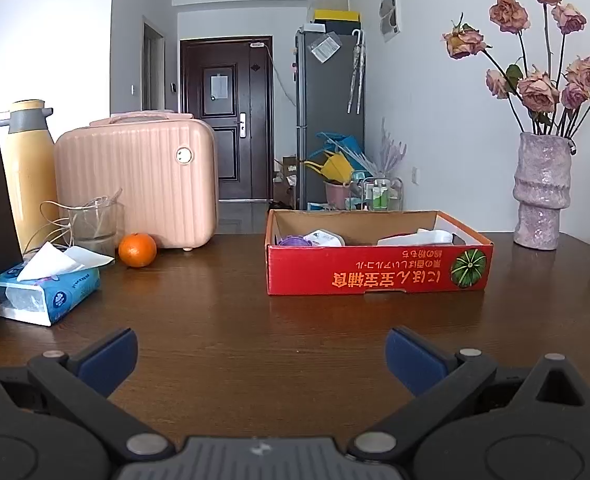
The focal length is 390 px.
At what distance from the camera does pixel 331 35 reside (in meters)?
2.938

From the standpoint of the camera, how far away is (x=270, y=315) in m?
0.471

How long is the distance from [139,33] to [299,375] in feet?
12.038

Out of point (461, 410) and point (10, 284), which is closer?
point (461, 410)

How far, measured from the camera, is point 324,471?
53mm

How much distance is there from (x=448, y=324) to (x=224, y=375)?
0.270 metres

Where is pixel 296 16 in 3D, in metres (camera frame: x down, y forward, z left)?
(-2.788, 4.348, -0.063)

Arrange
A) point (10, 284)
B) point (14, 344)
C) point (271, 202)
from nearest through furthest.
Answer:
1. point (14, 344)
2. point (10, 284)
3. point (271, 202)

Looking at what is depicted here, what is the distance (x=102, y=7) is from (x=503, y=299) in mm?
3091

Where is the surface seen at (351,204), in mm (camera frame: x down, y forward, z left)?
(-236, 2573, -377)

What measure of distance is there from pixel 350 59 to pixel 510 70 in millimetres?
2697

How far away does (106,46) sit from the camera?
2.396 metres

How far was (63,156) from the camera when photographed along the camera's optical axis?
23.86 inches

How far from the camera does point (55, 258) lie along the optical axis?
40.2 centimetres

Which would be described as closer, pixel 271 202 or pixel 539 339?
pixel 539 339

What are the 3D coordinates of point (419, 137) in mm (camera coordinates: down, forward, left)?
(-547, 2000, -682)

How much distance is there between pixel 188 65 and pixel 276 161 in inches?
66.99

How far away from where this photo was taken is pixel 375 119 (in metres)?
2.843

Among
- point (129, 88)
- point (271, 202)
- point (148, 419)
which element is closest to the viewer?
point (148, 419)

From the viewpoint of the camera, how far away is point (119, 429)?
61 mm

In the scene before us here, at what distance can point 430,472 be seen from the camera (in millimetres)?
52

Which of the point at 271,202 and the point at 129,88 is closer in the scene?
the point at 129,88

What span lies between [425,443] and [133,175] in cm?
66.8
